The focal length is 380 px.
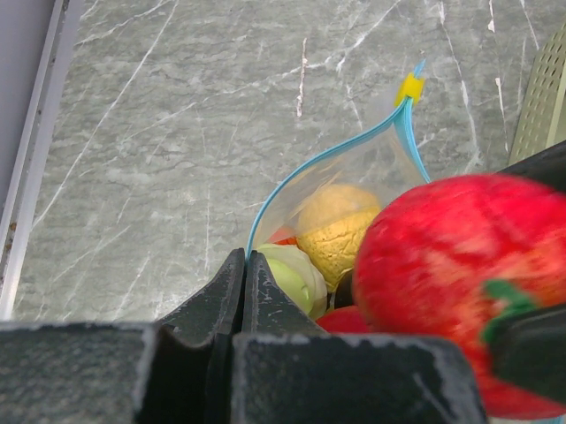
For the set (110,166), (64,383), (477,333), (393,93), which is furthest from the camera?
(393,93)

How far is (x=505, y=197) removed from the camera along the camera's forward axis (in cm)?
9.4

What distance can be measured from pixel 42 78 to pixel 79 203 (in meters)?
0.185

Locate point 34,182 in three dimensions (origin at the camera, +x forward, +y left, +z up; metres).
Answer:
(0.408, 0.276, 0.033)

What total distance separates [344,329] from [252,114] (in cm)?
28.8

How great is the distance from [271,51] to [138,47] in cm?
16.0

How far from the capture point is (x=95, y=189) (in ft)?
1.313

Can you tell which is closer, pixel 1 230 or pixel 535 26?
pixel 1 230

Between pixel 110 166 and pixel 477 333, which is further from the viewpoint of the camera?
pixel 110 166

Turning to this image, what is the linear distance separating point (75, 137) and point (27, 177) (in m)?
0.071

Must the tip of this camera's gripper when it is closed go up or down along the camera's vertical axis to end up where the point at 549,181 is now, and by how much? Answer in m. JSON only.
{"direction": "up", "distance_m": 0.028}

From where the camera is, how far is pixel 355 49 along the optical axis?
45.1 centimetres

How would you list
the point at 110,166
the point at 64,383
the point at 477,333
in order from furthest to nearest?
the point at 110,166, the point at 477,333, the point at 64,383

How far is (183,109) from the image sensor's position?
1.400 feet

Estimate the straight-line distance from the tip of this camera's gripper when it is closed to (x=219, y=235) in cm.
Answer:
24.6

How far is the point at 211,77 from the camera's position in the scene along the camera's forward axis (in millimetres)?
438

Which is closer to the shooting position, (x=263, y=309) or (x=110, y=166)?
(x=263, y=309)

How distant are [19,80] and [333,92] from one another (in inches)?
15.01

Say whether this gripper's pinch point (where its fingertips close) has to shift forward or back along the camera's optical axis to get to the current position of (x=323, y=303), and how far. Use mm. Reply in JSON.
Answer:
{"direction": "forward", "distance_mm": 114}

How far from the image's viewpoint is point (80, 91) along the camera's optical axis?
432 millimetres

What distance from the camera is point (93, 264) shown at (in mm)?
379

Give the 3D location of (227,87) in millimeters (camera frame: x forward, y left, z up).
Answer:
(435, 64, 142)

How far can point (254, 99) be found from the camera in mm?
431

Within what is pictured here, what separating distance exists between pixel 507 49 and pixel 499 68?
0.030 m

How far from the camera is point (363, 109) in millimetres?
430

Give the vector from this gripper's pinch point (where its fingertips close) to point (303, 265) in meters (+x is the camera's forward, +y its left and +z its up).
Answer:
(0.109, -0.027, -0.018)

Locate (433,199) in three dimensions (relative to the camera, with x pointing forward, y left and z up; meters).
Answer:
(0.100, -0.039, 0.003)
